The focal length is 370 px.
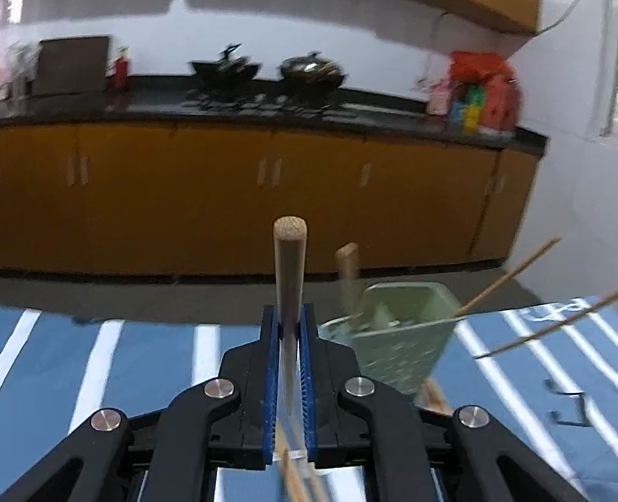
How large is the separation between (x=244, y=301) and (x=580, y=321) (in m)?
1.257

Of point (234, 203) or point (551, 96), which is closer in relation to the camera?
point (234, 203)

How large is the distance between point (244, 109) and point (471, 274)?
1538 mm

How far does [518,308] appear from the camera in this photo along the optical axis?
1.769 meters

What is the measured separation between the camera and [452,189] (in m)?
1.693

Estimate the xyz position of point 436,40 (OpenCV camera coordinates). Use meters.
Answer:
(0.781, -1.236, 1.849)

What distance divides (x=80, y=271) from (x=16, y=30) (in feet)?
4.383

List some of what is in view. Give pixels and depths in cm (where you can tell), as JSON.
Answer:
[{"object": "wooden chopstick", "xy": [289, 278]}, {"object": "green perforated holder", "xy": [395, 337], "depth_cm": 31.8}]

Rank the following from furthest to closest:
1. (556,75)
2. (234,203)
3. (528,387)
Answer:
(556,75) > (234,203) > (528,387)

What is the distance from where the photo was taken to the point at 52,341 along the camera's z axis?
0.378m

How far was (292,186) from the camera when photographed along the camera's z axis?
4.801 feet

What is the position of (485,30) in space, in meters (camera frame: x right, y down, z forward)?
(1.181, -1.406, 1.882)

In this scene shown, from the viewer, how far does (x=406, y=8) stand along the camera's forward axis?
67.37 inches

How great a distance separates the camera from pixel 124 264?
1.430 meters

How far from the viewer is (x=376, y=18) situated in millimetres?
1706

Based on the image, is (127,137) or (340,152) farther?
(340,152)

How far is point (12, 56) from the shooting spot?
1.167 metres

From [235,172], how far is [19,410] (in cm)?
119.2
